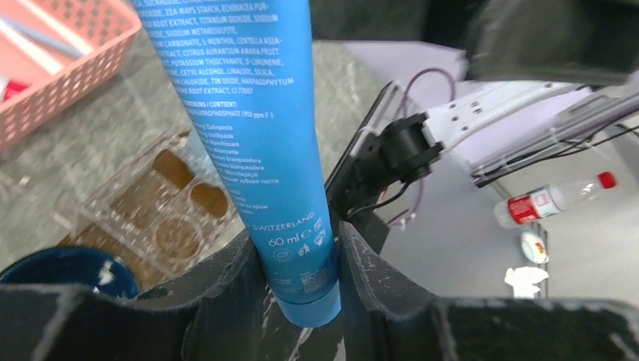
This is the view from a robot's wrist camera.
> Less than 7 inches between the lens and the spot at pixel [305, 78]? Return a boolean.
True
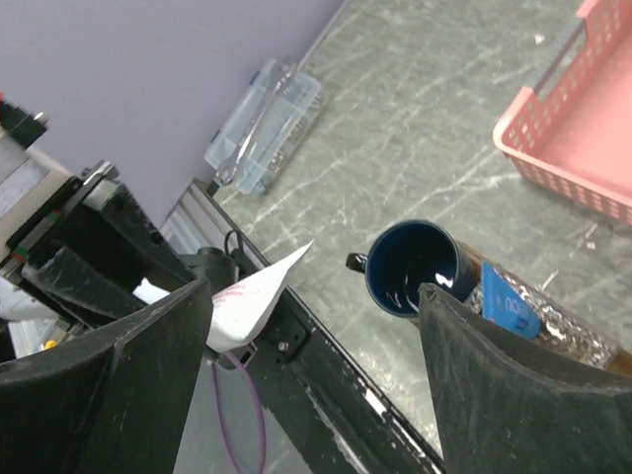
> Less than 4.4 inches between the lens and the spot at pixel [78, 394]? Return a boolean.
True
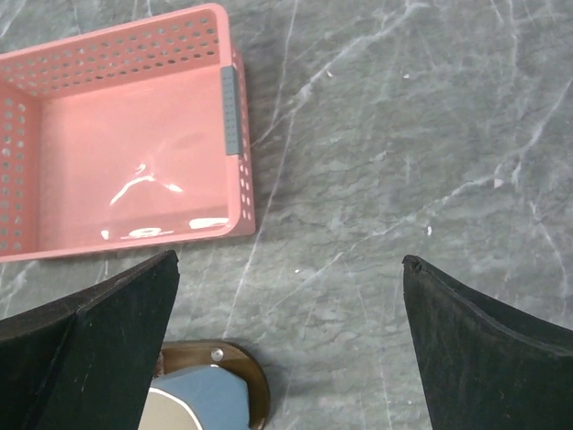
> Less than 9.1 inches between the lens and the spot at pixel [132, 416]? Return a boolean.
True
